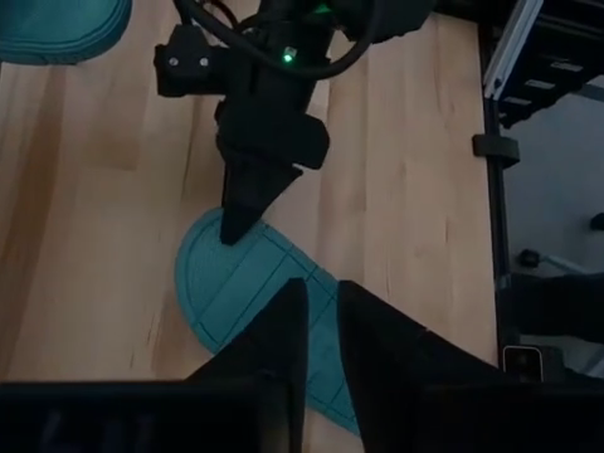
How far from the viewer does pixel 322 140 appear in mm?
231

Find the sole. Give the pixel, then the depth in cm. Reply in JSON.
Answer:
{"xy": [256, 283], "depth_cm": 30.7}

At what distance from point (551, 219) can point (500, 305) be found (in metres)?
1.347

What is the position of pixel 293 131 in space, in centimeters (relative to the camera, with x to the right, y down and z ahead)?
(-0.5, -5.3, 22.7)

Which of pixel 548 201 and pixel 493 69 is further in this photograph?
pixel 548 201

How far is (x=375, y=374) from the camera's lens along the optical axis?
0.075 meters

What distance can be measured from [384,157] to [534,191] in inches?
54.46

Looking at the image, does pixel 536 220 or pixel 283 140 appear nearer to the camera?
pixel 283 140

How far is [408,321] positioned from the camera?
0.080 m

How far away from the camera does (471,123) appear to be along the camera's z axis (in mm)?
496

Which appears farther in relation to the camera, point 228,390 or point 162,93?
point 162,93

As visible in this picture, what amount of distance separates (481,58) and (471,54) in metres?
0.014

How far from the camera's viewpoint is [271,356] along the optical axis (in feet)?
0.211

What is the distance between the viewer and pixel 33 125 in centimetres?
36.0

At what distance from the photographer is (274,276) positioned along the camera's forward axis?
312 millimetres

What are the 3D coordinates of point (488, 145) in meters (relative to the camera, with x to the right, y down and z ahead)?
(0.218, -0.095, 0.485)

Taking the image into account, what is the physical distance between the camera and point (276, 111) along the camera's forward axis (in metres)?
0.224

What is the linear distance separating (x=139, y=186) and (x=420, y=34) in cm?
38.5
